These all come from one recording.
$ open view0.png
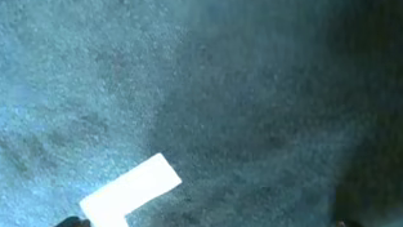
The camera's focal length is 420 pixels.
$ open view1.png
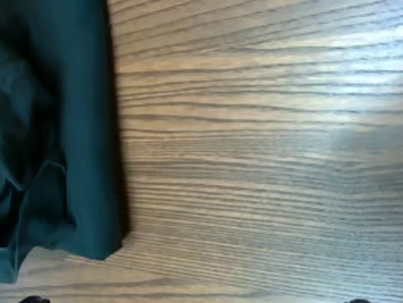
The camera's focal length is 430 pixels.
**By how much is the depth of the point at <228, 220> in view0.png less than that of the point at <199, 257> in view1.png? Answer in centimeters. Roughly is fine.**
19 cm.

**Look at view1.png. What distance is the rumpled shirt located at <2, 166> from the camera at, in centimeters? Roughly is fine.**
Approx. 28 cm.

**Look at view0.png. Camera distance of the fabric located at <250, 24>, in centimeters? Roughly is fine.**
Approx. 11 cm.

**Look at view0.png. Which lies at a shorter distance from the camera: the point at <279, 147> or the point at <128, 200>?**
The point at <279, 147>.

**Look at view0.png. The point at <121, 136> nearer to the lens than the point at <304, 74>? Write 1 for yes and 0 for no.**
0

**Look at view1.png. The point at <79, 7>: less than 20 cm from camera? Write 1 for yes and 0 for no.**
0

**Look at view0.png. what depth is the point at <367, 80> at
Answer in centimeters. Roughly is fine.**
Approx. 10 cm.

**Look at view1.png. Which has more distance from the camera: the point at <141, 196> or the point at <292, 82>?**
The point at <141, 196>.

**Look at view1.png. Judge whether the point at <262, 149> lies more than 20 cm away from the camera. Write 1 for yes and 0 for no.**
1

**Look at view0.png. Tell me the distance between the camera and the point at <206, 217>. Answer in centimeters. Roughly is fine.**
Approx. 13 cm.

